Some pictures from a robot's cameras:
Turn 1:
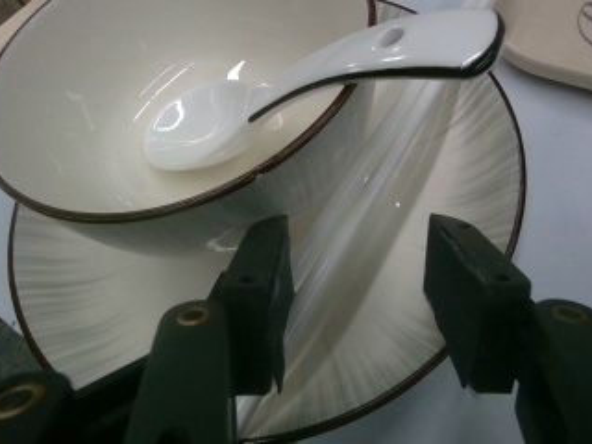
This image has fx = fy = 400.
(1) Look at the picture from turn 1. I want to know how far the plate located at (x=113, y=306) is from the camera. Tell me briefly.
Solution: About 15.1 centimeters.
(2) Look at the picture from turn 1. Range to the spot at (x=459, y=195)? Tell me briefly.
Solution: Close to 14.1 centimeters.
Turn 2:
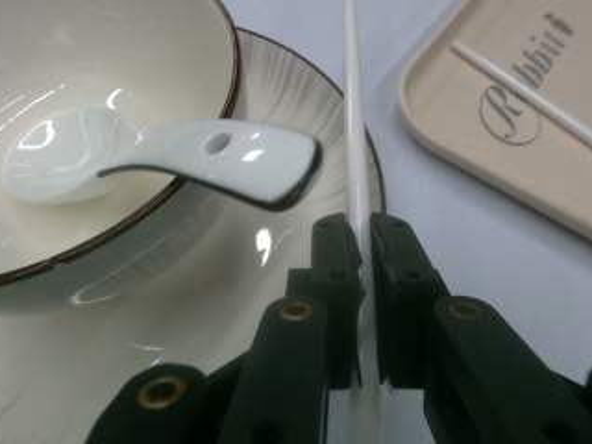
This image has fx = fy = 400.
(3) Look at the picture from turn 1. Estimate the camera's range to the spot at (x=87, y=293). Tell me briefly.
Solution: It's 15.2 centimeters away.
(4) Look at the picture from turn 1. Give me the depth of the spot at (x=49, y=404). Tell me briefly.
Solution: About 5.3 centimeters.
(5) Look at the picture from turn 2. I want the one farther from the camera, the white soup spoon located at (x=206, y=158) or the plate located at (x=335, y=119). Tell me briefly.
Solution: The plate is further.
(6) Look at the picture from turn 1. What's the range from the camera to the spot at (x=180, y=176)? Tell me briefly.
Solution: It's about 15.2 centimeters away.
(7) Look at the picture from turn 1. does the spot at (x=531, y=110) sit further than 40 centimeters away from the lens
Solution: No
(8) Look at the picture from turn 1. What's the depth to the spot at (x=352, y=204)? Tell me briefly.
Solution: Somewhere near 15.0 centimeters.
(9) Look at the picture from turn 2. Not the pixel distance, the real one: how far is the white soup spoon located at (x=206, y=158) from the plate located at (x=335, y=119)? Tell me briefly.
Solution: About 8.9 centimeters.
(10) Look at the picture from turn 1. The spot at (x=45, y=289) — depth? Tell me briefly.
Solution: That's 14.4 centimeters.
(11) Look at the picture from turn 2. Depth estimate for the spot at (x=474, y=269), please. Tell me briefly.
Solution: 15.5 centimeters from the camera.
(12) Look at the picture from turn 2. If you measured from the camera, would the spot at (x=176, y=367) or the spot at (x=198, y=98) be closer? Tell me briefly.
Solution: The spot at (x=176, y=367) is closer to the camera.
